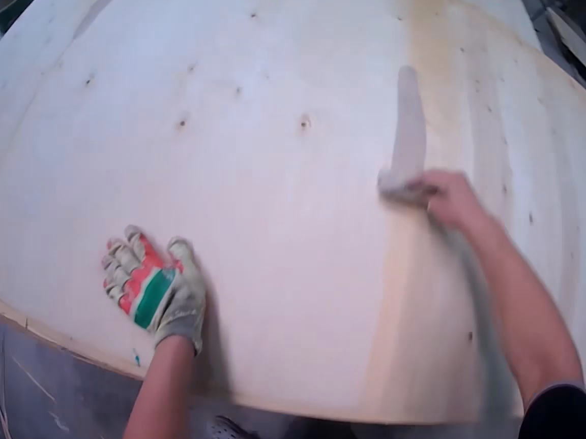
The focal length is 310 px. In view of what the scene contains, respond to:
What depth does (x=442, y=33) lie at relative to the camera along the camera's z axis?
694mm

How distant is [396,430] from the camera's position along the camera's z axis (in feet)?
4.003

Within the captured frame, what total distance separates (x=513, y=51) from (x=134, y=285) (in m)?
1.221

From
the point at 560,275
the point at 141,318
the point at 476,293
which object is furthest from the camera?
the point at 560,275

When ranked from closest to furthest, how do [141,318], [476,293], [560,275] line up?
[141,318], [476,293], [560,275]

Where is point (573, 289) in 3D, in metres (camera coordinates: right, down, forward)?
(0.747, 0.178, 0.570)

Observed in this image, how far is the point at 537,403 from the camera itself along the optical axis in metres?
0.192

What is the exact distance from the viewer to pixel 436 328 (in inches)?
18.48

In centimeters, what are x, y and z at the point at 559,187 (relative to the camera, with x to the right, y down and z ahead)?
(70.1, -10.8, 60.9)

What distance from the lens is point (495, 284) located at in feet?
1.083

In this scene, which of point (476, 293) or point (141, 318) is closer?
point (141, 318)

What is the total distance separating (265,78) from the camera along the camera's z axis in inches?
21.36

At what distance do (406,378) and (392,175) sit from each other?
1.149 ft

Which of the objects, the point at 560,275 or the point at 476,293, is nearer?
the point at 476,293

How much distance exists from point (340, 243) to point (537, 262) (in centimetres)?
49.7

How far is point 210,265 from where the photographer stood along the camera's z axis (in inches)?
17.84

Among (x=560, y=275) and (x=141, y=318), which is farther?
(x=560, y=275)

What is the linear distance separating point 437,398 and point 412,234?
0.300m

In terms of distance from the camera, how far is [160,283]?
15.40 inches

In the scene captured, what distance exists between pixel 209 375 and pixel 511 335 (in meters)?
0.427

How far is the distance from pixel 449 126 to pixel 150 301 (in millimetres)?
645

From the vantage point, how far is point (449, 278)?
0.499 meters

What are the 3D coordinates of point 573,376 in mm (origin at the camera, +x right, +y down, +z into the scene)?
(308, 177, 210)
